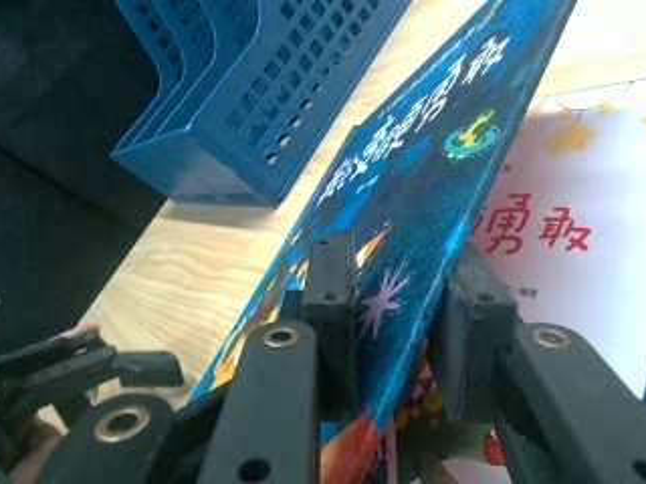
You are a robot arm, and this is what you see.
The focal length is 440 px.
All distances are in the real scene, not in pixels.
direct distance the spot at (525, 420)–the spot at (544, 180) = 14.7 cm
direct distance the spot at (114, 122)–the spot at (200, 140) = 95.8 cm
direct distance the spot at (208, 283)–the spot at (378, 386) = 29.3 cm
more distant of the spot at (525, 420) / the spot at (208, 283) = the spot at (208, 283)
